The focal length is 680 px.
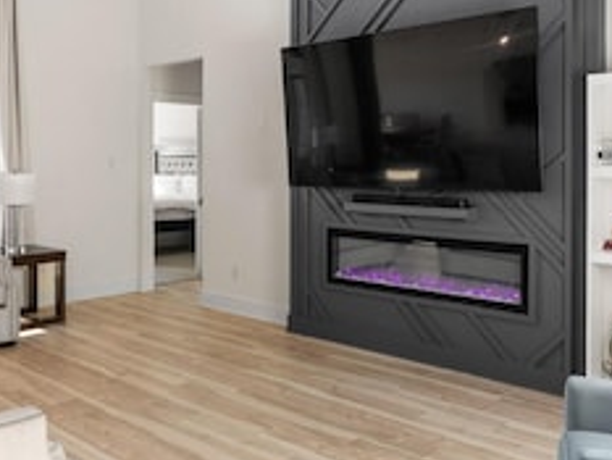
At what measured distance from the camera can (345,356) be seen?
4.71 m

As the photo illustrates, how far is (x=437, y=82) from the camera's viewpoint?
4.28 m

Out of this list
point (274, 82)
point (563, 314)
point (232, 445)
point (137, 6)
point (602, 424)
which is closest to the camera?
point (602, 424)

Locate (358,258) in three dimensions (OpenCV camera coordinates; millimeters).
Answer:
(344, 183, 5021)

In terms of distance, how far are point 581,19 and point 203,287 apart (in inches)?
147

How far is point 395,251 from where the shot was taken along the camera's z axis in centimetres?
486

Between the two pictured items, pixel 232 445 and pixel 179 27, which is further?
pixel 179 27

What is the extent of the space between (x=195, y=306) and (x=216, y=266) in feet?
1.35

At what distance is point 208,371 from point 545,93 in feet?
8.49

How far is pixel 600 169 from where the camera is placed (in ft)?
12.8

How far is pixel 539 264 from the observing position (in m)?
4.16

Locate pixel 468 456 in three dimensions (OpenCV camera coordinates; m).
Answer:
(0.69, 0.97, 3.22)

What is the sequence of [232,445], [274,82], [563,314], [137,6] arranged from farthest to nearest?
[137,6] > [274,82] > [563,314] > [232,445]

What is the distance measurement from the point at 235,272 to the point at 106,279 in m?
1.47

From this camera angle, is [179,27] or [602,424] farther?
[179,27]

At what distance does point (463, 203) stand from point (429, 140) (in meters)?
0.45

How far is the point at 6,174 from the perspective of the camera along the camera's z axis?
203 inches

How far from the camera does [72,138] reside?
6.18m

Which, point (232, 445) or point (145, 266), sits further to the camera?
point (145, 266)

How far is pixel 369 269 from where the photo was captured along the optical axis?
4981 mm

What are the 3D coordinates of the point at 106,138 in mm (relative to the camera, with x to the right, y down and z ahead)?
(-1985, -916, 6454)

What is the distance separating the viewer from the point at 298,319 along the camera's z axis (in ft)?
17.3

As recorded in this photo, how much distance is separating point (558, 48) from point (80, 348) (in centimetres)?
360
